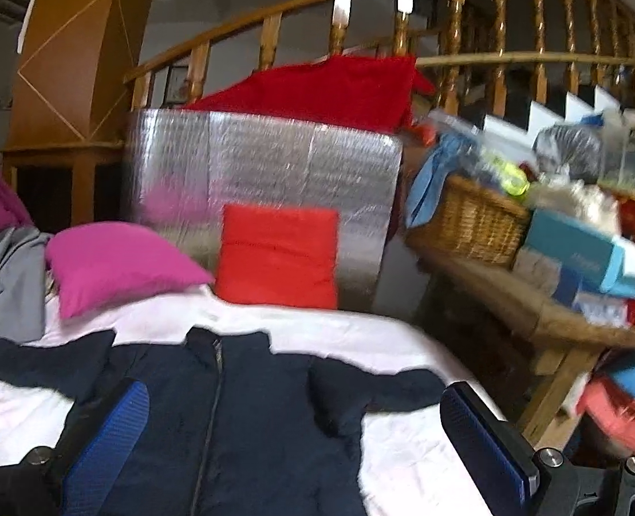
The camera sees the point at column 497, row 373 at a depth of 90.4 centimetres.
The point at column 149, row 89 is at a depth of 106.2 centimetres.
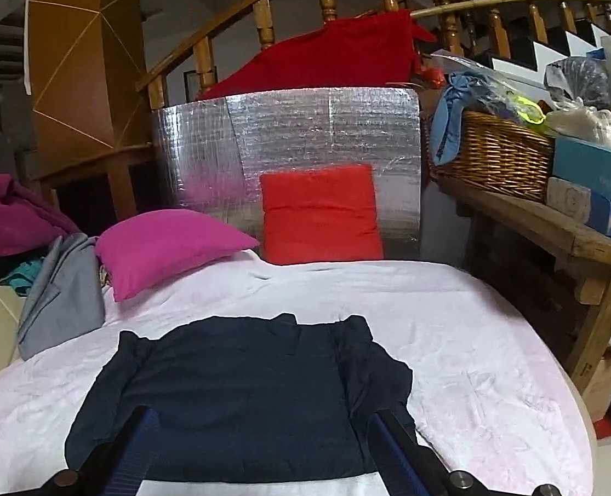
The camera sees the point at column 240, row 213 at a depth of 126.4 centimetres.
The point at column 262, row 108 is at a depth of 111.8 centimetres.
